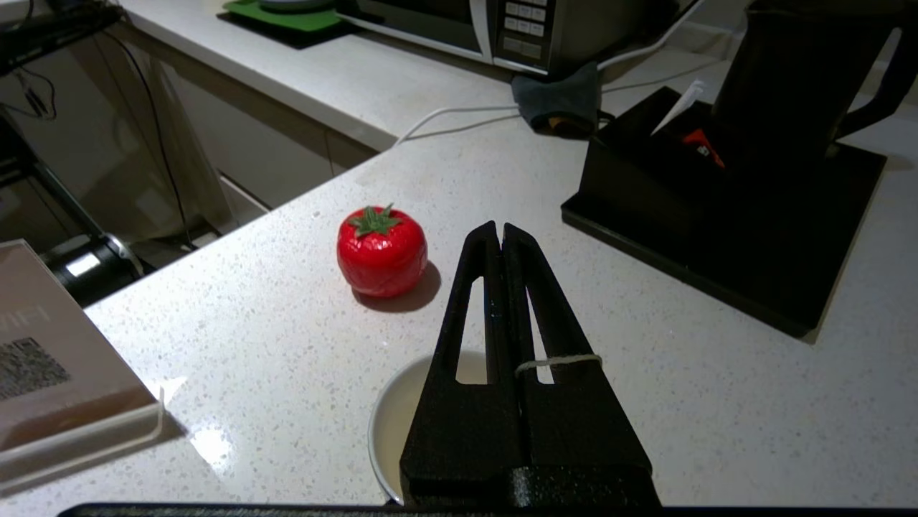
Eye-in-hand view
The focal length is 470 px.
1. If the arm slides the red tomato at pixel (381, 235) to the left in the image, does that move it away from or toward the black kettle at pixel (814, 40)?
away from
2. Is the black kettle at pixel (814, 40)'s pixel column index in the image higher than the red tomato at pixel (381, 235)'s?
yes
